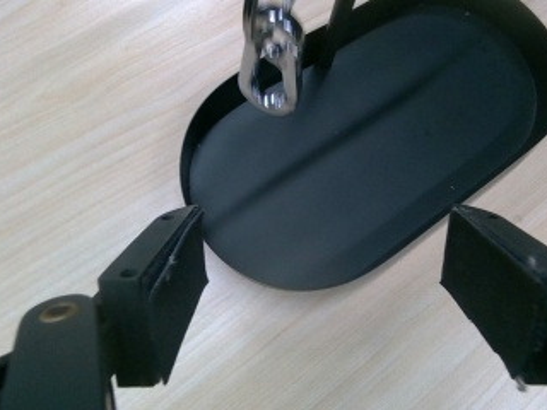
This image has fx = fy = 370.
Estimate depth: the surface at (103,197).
25.0 cm

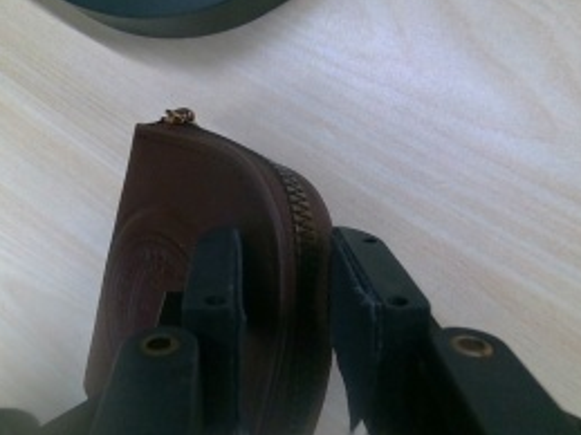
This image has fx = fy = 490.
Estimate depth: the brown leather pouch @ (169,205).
14.8 cm

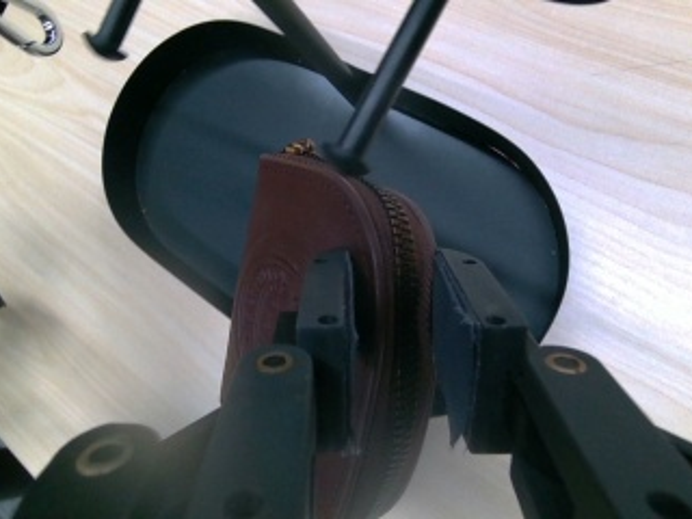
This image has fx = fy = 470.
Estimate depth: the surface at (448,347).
9.1 cm

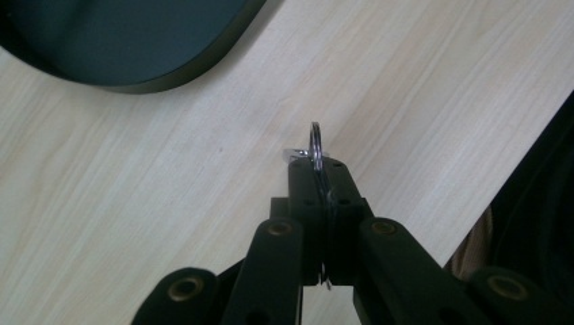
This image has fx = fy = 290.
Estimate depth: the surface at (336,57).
17.8 cm

